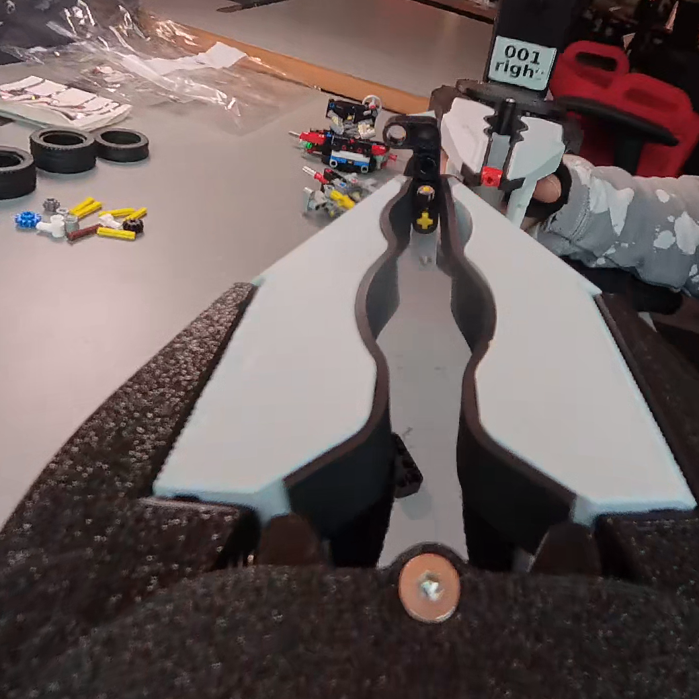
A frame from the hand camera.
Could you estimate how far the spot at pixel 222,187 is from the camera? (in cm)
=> About 47.2 centimeters
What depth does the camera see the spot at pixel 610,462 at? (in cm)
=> About 6.8 centimeters
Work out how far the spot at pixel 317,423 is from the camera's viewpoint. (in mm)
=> About 77 millimeters
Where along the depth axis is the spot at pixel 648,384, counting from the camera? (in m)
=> About 0.075 meters
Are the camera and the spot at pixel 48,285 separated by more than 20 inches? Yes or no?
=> No
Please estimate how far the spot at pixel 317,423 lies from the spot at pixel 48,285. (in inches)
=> About 12.6 inches
